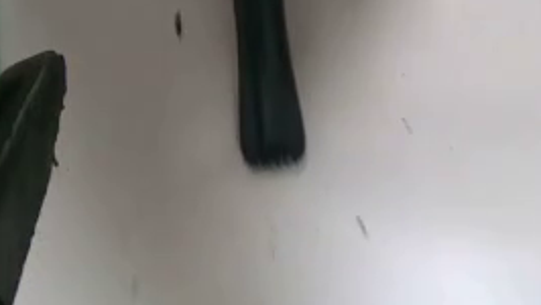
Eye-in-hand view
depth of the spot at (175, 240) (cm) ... 24
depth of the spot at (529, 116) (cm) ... 25
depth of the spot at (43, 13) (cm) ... 23
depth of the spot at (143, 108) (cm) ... 24
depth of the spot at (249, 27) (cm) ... 23
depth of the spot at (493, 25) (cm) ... 24
